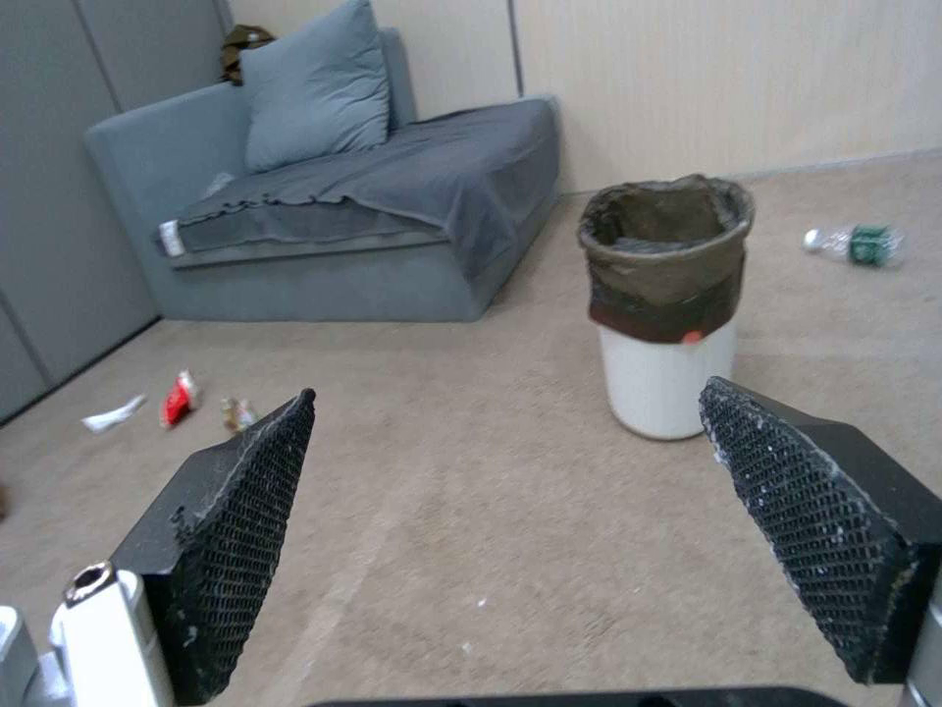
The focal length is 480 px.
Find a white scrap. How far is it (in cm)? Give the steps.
Pixel: (113, 413)
Endpoints: (86, 427), (142, 404)
Apparent span = sqrt((142 - 86)^2 + (427 - 404)^2) = 61 px
True span ≈ 14.1 cm
Distance = focal length * true span / apparent span = 480 * 14.1 / 61 = 111.0 cm
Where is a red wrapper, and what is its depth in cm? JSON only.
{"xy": [182, 398], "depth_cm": 109.5}
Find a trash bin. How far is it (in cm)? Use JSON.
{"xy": [667, 303], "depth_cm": 64.1}
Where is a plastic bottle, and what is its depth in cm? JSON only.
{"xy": [853, 244], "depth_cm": 95.3}
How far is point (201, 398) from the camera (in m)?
1.138
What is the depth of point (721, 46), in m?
1.352
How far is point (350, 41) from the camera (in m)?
1.559
